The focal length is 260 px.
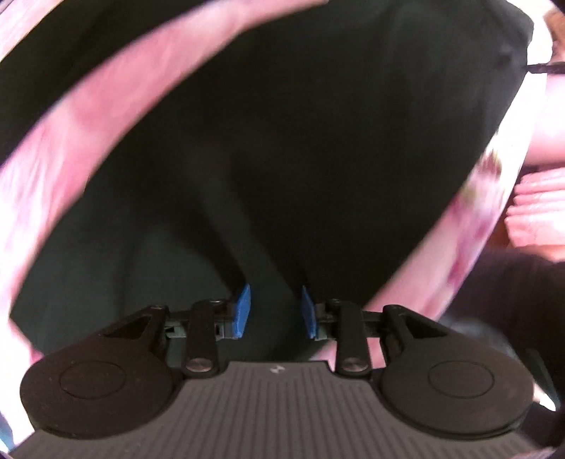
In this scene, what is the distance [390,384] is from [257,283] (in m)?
0.126

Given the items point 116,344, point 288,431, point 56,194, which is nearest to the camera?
point 288,431

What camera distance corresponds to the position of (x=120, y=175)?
0.162 meters

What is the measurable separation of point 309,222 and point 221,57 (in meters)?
0.145

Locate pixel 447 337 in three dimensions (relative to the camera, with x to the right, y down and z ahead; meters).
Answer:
(0.052, 0.034, 0.063)

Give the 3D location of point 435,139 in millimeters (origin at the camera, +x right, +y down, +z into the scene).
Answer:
(130, -72, 179)

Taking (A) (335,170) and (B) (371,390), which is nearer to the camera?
(B) (371,390)

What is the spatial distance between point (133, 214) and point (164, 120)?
70 mm

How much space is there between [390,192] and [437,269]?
77 mm

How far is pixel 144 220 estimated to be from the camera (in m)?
0.163

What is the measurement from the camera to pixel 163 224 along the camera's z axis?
0.164 metres

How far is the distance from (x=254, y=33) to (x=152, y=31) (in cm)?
9.7

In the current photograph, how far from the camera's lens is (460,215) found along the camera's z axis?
0.605 ft

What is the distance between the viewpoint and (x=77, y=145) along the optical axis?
6.39 inches

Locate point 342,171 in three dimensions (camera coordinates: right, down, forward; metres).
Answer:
(0.044, -0.038, 0.173)

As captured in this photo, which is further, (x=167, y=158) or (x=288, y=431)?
(x=167, y=158)

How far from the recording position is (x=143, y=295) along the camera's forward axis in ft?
0.530

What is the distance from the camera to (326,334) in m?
0.100

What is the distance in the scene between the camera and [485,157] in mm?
188

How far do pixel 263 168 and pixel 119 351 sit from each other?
0.139m

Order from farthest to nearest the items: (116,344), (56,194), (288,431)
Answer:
(56,194)
(116,344)
(288,431)

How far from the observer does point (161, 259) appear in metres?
0.164
